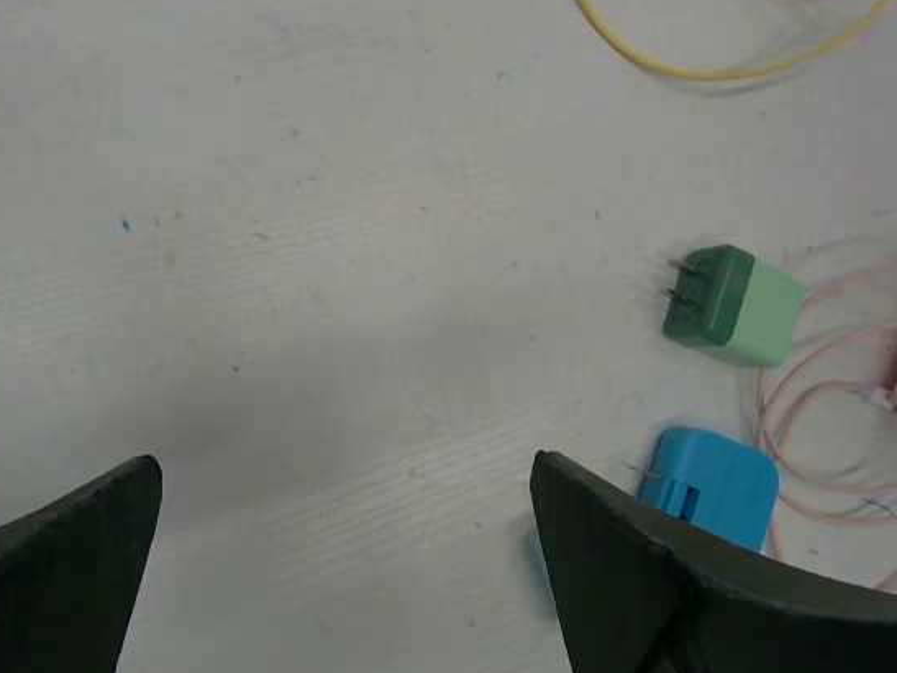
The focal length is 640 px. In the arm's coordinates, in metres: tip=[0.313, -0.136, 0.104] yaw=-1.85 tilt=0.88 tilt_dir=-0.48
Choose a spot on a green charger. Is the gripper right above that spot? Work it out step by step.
Green charger: pixel (735, 309)
Going straight down, the gripper lands at: (300, 425)
Error right in the image ≈ 0.172 m
Error up in the image ≈ 0.045 m
Image right, in the arm's axes = (cos(yaw), sin(yaw)) = (cos(-1.85), sin(-1.85)) = (-0.276, -0.961)
Image up, in the arm's axes = (-sin(yaw), cos(yaw)) = (0.961, -0.276)
Move = error right × image right + error up × image up = 0.172 × (-0.276, -0.961) + 0.045 × (0.961, -0.276) = (-0.004, -0.178) m
New position = tip + move = (0.313, -0.136) + (-0.004, -0.178) = (0.309, -0.314) m
Length of the move = √((-0.004)² + (-0.178)²) = 0.178 m
Lined up (within 0.02 m)? 0.178 ≥ 0.02, so no
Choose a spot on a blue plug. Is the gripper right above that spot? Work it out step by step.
Blue plug: pixel (709, 481)
Going straight down, the gripper lands at: (300, 425)
Error right in the image ≈ 0.170 m
Error up in the image ≈ -0.026 m
Image right, in the arm's axes = (cos(yaw), sin(yaw)) = (cos(-1.85), sin(-1.85)) = (-0.276, -0.961)
Image up, in the arm's axes = (-sin(yaw), cos(yaw)) = (0.961, -0.276)
Move = error right × image right + error up × image up = 0.170 × (-0.276, -0.961) + (-0.026) × (0.961, -0.276) = (-0.072, -0.156) m
New position = tip + move = (0.313, -0.136) + (-0.072, -0.156) = (0.241, -0.292) m
Length of the move = √((-0.072)² + (-0.156)²) = 0.172 m
Lined up (within 0.02 m)? 0.172 ≥ 0.02, so no
